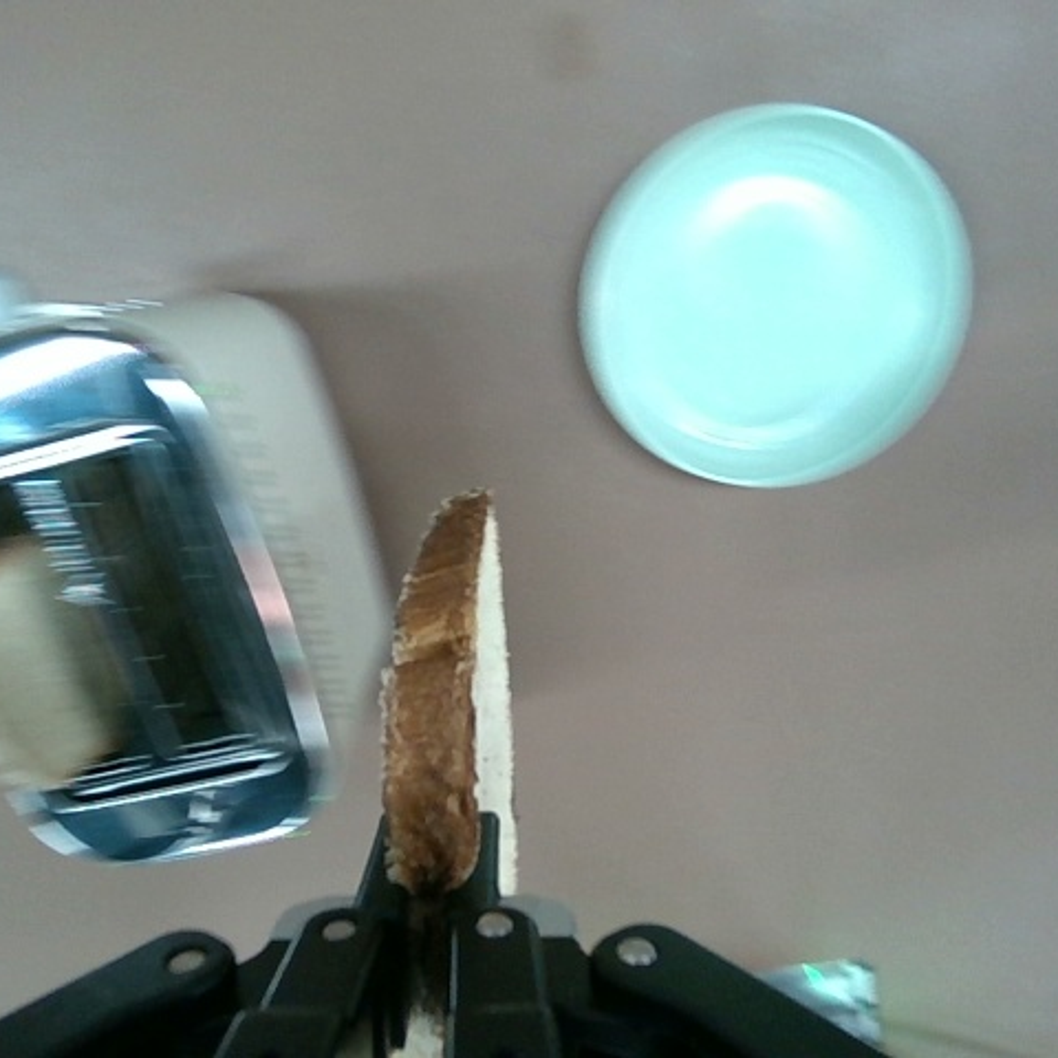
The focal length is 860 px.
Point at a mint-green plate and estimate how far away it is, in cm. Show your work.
Pixel: (779, 276)
Endpoints: (583, 295), (968, 295)
Size in the image = 968 - 583 = 385 px
Actual size ≈ 21.6 cm
Depth = focal length * actual size / size in the image = 860 * 21.6 / 385 = 48.2 cm
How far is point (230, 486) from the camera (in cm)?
34.5
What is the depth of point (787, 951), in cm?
63.7
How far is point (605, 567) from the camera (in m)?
0.539
